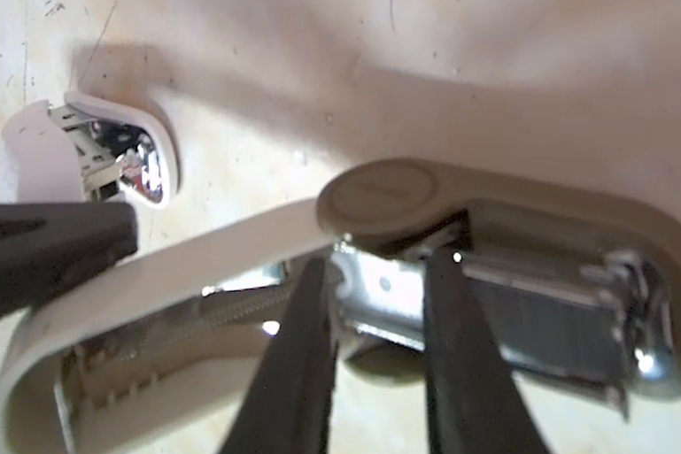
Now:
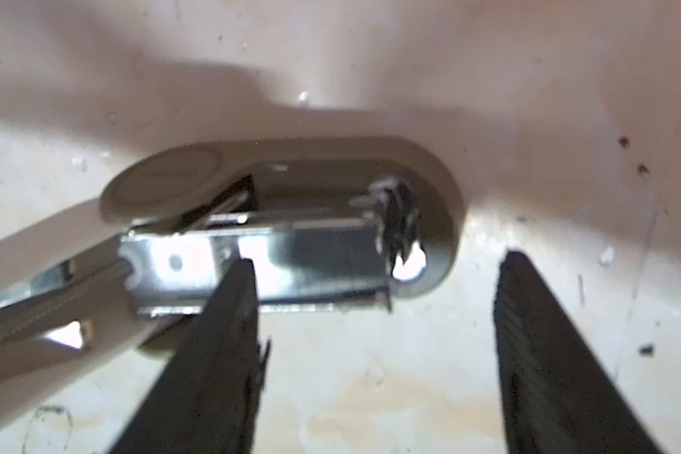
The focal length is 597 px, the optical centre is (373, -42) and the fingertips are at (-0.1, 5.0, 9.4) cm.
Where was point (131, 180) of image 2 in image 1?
[345, 188]
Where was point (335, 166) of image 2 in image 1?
[564, 221]
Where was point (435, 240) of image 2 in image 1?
out of view
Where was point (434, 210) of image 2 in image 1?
out of view
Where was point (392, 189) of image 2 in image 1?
[634, 265]
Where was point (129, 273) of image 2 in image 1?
[340, 281]
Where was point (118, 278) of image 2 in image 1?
[329, 283]
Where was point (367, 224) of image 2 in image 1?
[601, 305]
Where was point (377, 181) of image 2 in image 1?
[616, 252]
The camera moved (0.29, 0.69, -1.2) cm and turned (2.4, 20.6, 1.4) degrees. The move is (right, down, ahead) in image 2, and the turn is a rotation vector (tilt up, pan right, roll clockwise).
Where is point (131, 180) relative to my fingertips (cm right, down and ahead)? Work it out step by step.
Same point in image 1: (345, 188)
Lens distortion: small
Without the rotation = (345, 188) rotated by (-2.4, -20.6, -1.4) degrees = (120, 242)
Parallax in y = 242 − 180 = 62 px
Pixels from centre = 242 − (-42) = 284 px
Depth = (focal length × move down − pixels from centre × move ahead) / parallax = (597 × 0.69 − 284 × (-1.2)) / 62 = (411.93 − (-340.8)) / 62 = 752.73 / 62 = 12.1 cm
Right of the camera ≈ -4.9 cm
Down from the camera ≈ 4.2 cm
From the fingertips = (right, down, depth) − fingertips = (-4.9, 4.2, 12.1) − (-0.1, 5.0, 9.4) = (-4.8, -0.8, 2.7) cm
Between the fingers? no
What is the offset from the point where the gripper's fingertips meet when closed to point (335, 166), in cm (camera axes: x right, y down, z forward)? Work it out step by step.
Same point in image 1: (564, 221)
Lens distortion: small
Without the rotation = (564, 221) rotated by (-2.4, -20.6, -1.4) degrees = (351, 236)
Parallax in y = 236 − 166 = 70 px
Pixels from centre = 236 − (-42) = 278 px
Depth = (focal length × move down − pixels from centre × move ahead) / parallax = (597 × 0.69 − 278 × (-1.2)) / 70 = (411.93 − (-333.6)) / 70 = 745.53 / 70 = 10.7 cm
Right of the camera ≈ -0.7 cm
Down from the camera ≈ 3.5 cm
From the fingertips = (right, down, depth) − fingertips = (-0.7, 3.5, 10.7) − (-0.1, 5.0, 9.4) = (-0.6, -1.5, 1.3) cm
Between the fingers? no
